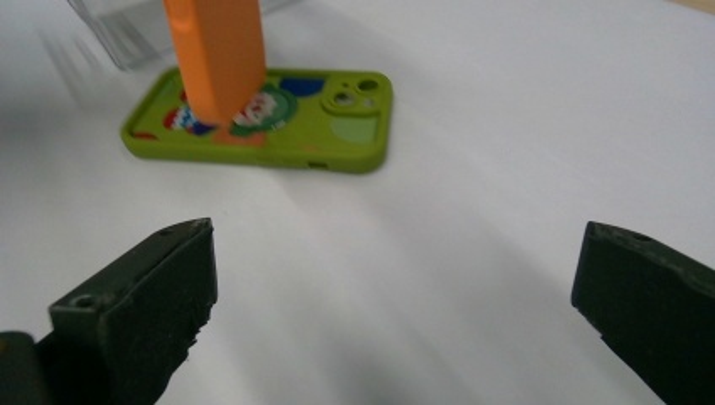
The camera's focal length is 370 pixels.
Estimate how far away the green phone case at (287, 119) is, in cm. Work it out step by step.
True size ≈ 15.1 cm
Edge pixels: (131, 115), (389, 122)
Apparent size = √((389 - 131)² + (122 - 115)²) = 258 px
Distance = focal length × true size / apparent size = 370 × 15.1 / 258 = 21.7 cm
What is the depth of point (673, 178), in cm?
18.8
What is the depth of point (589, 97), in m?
0.229
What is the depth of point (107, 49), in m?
0.260
